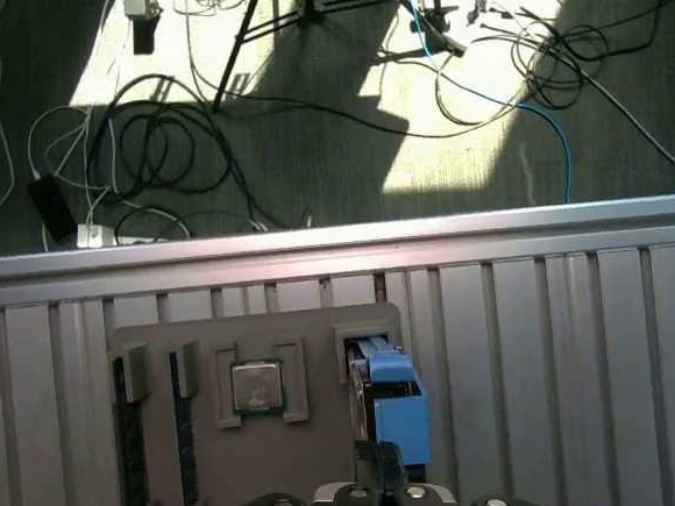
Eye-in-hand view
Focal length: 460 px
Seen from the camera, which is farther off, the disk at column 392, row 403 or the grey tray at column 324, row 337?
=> The grey tray.
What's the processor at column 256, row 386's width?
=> 3.5 centimeters.
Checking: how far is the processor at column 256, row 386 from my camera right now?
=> 31.4 centimeters.
